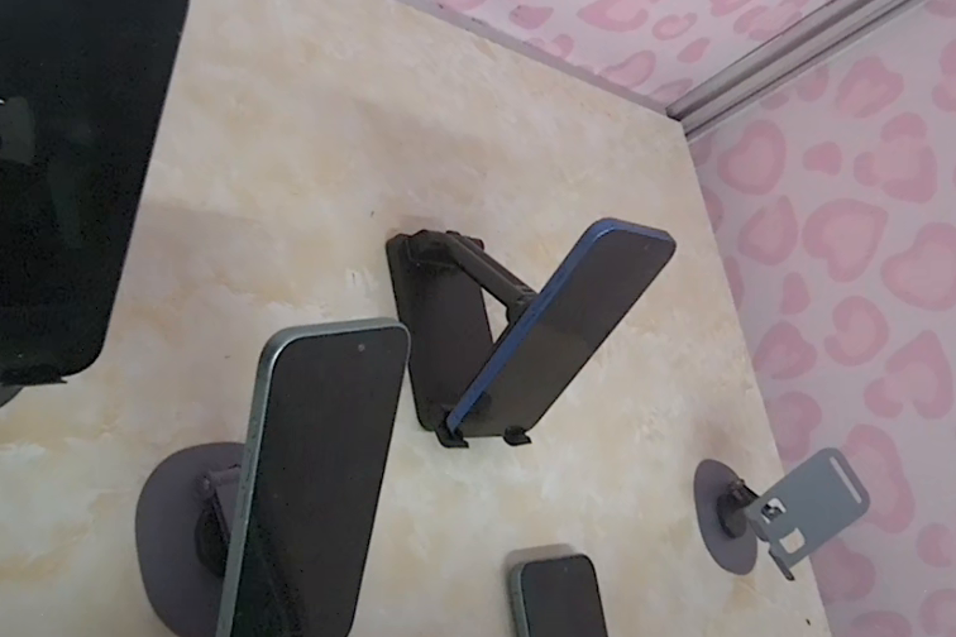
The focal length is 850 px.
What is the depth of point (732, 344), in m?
0.78
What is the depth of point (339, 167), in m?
0.52
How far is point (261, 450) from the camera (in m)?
0.30
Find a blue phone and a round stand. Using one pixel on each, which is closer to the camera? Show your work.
Blue phone: at (621, 255), depth ≈ 42.3 cm
Round stand: at (182, 582), depth ≈ 36.3 cm
Comparison: 36.3 < 42.3
Answer: round stand
